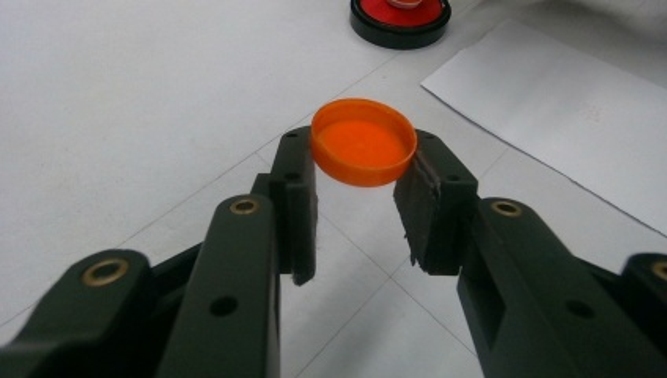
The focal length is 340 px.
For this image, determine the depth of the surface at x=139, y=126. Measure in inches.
7.3 in
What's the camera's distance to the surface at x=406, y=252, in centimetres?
15.0 cm
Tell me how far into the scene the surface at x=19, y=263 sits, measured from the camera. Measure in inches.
5.6 in
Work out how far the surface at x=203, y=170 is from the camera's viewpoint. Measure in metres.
0.171 m
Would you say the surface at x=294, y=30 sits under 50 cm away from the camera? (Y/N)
Y
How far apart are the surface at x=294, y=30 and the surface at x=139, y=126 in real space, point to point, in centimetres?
12.0 cm
